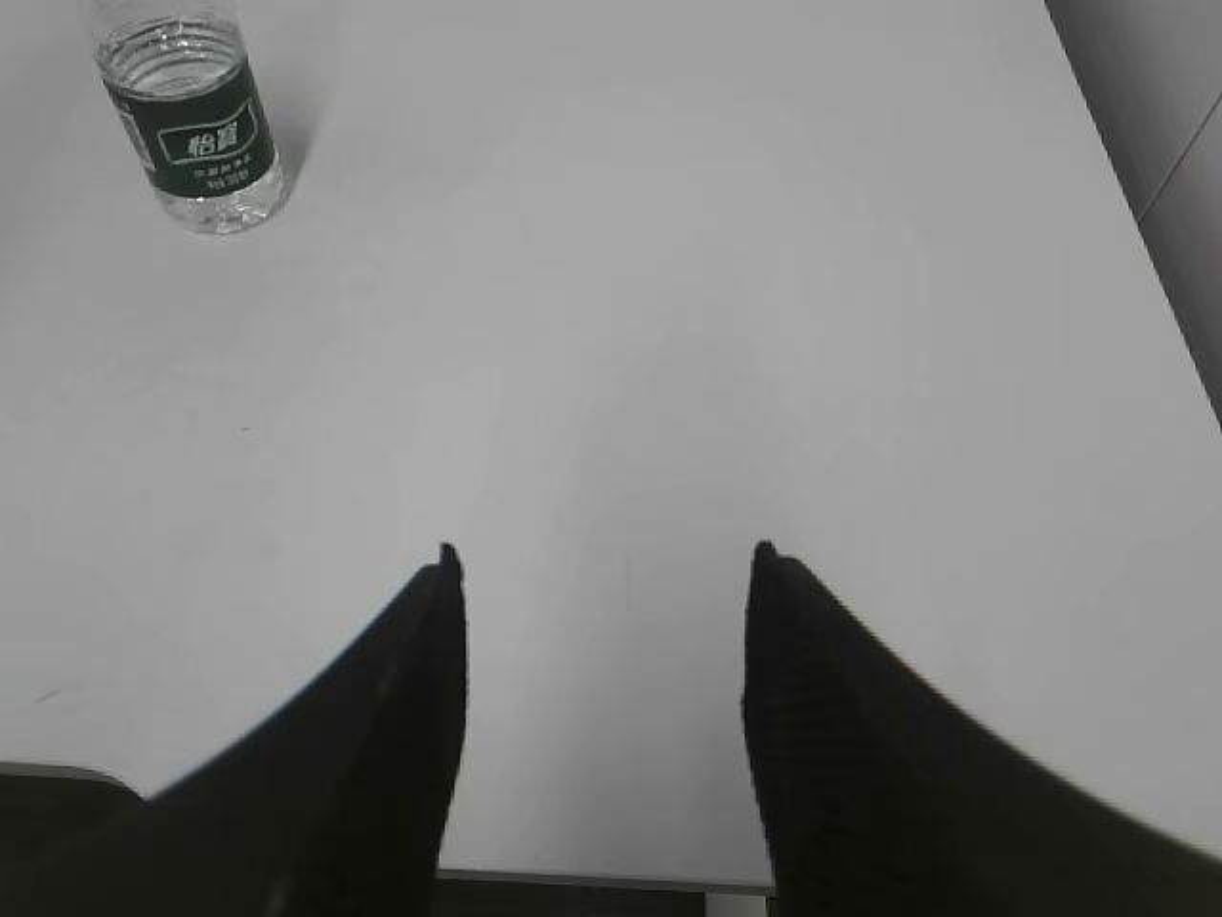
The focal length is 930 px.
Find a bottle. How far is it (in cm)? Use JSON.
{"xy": [189, 123], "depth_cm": 39.6}
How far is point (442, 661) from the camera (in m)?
0.103
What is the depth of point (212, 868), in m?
0.061
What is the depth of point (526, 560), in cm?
36.3
